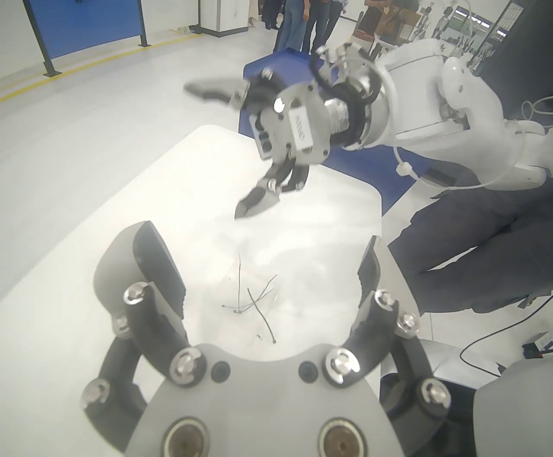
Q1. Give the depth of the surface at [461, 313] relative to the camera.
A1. approx. 1183 mm

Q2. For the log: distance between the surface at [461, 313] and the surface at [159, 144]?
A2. approx. 2380 mm

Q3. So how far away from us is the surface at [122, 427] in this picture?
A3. approx. 55 mm

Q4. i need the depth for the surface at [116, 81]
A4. approx. 2068 mm

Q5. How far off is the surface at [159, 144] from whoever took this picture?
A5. approx. 1594 mm

